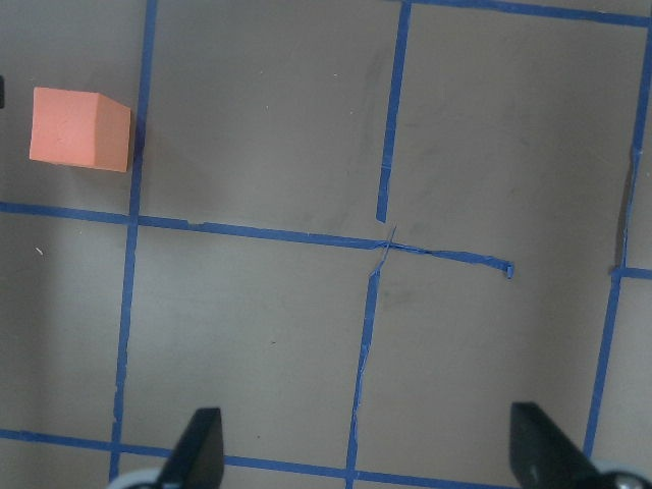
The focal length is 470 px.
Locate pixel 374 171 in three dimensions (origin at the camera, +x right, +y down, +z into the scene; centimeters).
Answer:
(4.6, -7.3, 46.1)

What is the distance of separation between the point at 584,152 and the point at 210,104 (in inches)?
14.31

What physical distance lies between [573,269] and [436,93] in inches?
8.59

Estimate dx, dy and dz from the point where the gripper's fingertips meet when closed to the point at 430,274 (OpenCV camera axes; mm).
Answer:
(90, -30, 308)

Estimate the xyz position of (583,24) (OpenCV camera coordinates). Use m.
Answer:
(0.241, -0.209, 0.444)

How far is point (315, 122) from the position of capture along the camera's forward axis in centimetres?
45.8

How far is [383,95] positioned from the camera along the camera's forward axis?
454 millimetres

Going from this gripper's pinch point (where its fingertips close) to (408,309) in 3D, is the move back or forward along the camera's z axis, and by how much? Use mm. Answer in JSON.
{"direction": "forward", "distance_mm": 312}

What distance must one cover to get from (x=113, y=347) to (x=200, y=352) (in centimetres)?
8.9

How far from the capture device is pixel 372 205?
0.464m

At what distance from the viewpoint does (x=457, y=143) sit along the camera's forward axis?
1.496 feet

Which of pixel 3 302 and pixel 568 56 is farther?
pixel 3 302

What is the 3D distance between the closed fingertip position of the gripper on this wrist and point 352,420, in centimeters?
34.6

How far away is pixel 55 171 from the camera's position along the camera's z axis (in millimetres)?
468

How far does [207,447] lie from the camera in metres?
0.128

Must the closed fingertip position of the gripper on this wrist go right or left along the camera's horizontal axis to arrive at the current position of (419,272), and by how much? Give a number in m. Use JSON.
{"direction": "right", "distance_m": 0.079}

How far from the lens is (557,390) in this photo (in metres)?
0.477

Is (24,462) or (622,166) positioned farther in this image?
(24,462)

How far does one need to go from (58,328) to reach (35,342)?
3.0 centimetres

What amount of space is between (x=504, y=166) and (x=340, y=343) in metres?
0.237

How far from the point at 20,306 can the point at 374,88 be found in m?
0.417

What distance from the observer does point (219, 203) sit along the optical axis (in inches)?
18.37

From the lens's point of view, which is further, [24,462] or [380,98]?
[24,462]

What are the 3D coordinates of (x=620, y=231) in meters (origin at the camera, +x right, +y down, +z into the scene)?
(0.286, -0.014, 0.460)

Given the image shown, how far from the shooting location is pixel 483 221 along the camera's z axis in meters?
0.462
